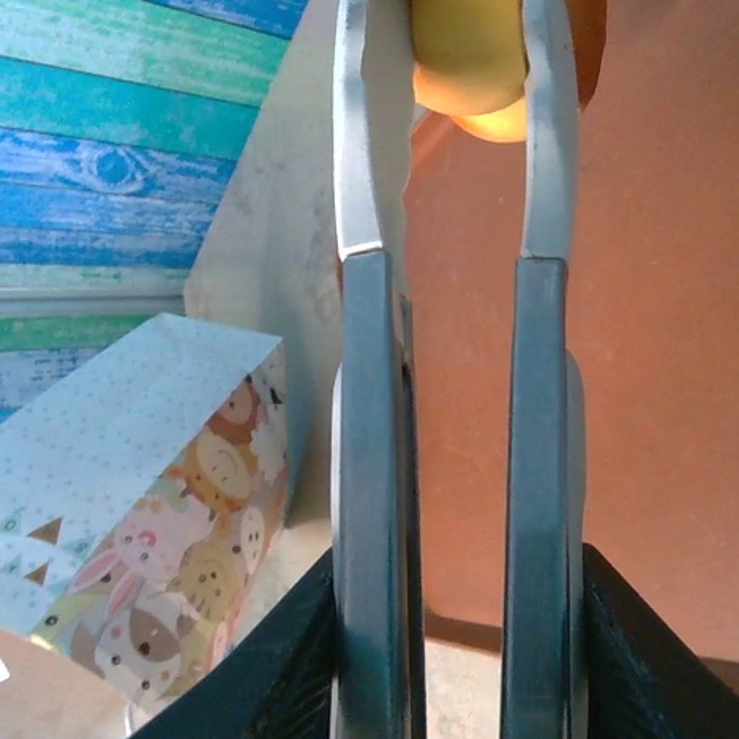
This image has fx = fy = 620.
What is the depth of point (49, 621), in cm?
29.4
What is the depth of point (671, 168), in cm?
20.8
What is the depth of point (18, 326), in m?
0.850
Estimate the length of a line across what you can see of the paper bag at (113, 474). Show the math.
Real size ≈ 18.2 cm
Endpoints: (5, 422), (265, 549)
Size in the image = sqrt((265 - 5)^2 + (549 - 422)^2) = 289 px
